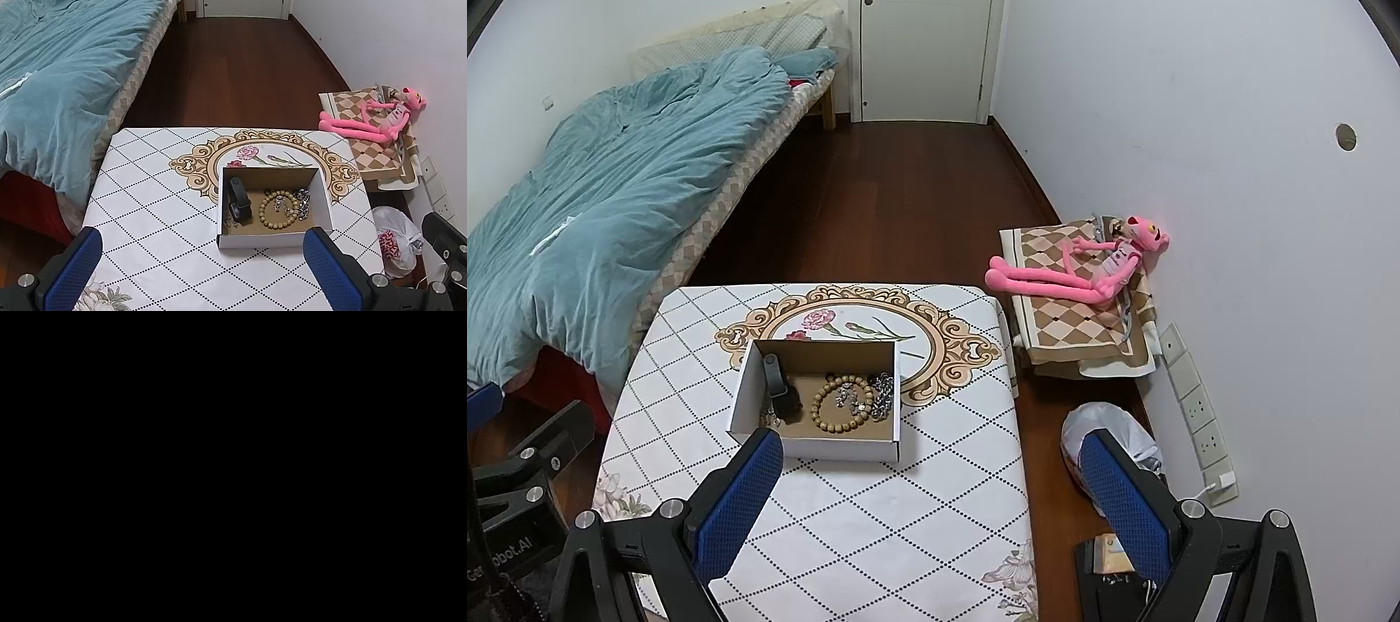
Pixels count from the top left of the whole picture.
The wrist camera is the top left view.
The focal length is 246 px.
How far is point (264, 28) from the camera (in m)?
1.977
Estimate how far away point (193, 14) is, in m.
2.170
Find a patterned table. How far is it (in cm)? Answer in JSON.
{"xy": [167, 245], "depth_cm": 39.7}
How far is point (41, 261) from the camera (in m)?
0.782
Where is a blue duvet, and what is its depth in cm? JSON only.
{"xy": [32, 86], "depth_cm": 43.0}
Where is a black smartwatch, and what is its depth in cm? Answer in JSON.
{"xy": [238, 201], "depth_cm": 39.1}
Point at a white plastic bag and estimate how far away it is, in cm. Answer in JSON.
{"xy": [394, 241], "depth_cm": 58.8}
